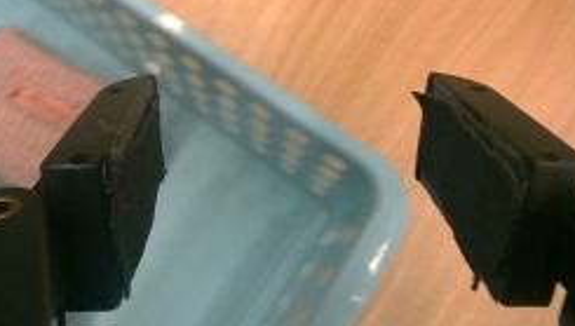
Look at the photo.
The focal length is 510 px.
Of pixel x=210, y=118 and pixel x=85, y=172, the one farther from the camera is pixel x=210, y=118.
Relative to the camera, pixel x=139, y=125 sits at a depth of 8.9 centimeters.
Pixel x=374, y=52 is at a depth of 25.1 centimeters.
The z-distance from the camera to pixel x=526, y=266 is 8.2 centimeters.
